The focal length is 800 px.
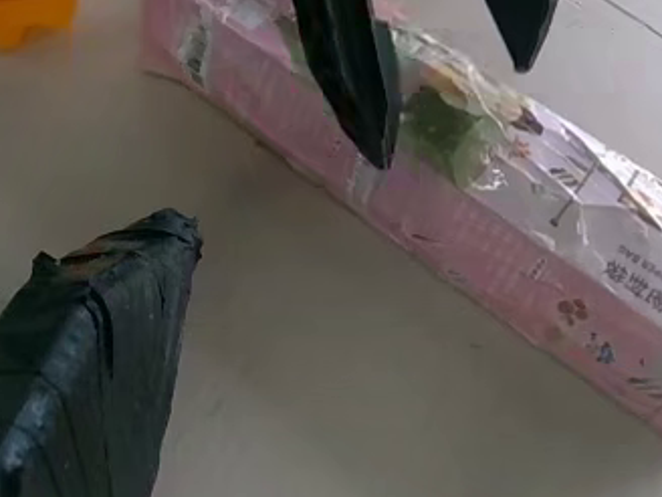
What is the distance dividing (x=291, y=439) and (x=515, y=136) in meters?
0.12

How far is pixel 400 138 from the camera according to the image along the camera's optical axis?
26.7 cm

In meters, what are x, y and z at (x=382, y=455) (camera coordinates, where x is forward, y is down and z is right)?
(0.258, 0.065, 0.017)

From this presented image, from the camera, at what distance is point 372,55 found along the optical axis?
23.1 cm

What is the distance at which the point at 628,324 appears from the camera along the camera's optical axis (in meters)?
0.25

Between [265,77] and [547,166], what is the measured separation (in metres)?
0.11

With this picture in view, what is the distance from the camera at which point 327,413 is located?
10.43 inches

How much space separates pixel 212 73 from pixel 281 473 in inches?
5.86

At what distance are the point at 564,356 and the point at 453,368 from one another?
40 millimetres

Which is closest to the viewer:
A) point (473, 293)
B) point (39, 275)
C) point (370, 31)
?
point (39, 275)

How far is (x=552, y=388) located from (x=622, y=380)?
0.02 meters

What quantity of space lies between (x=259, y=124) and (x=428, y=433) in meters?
0.13

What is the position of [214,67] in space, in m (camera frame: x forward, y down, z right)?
(0.302, -0.069, -0.044)

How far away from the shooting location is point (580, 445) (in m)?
0.27

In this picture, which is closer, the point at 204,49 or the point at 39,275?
the point at 39,275

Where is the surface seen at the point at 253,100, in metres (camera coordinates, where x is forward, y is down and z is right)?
(0.300, -0.056, -0.029)

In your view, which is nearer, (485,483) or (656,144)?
(485,483)

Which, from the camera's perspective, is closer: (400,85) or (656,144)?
(400,85)

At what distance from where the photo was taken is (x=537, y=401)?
27.5 cm

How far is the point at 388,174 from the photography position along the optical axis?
27.8cm

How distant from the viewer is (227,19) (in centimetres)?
29.0

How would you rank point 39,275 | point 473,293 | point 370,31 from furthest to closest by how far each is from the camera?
1. point 473,293
2. point 370,31
3. point 39,275

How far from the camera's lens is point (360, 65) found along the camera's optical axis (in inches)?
9.13
